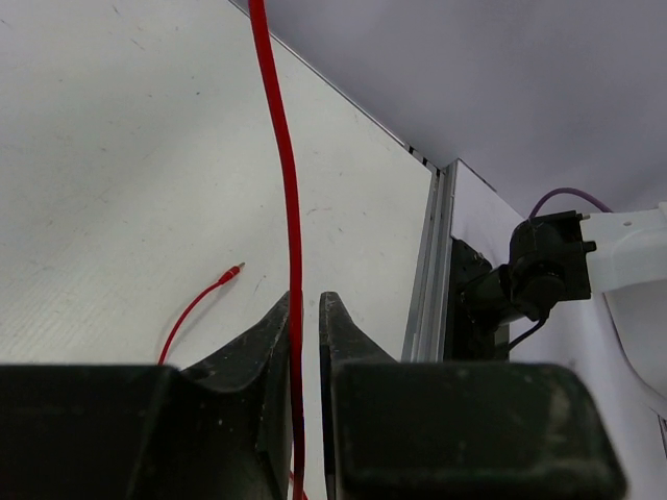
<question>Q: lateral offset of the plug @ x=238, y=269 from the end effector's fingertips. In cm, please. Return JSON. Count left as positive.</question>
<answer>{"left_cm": 6.6}</answer>
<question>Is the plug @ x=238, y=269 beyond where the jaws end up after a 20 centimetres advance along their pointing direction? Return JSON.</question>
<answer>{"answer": false}</answer>
